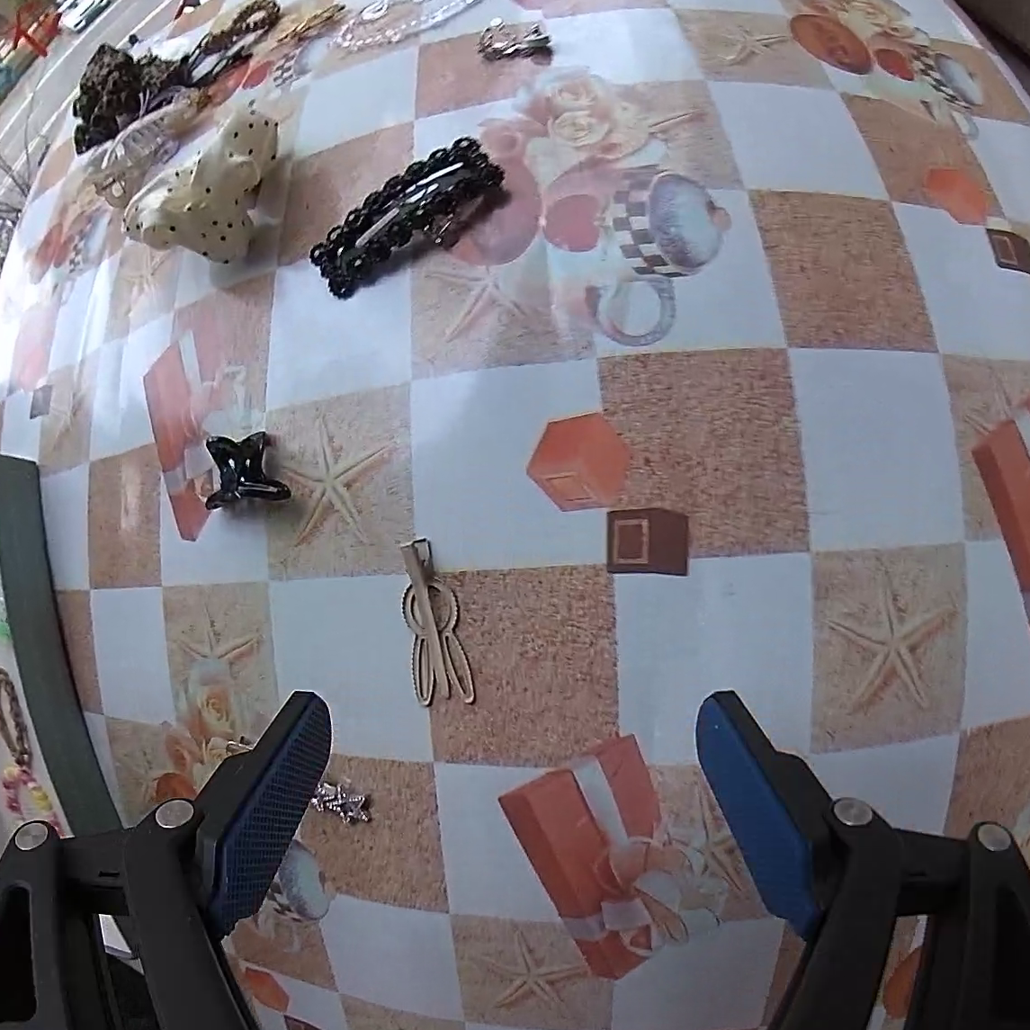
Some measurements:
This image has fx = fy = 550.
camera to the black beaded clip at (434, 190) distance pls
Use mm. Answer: Around 173 mm
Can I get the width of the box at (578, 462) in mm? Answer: Around 30 mm
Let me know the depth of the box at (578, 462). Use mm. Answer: Around 173 mm
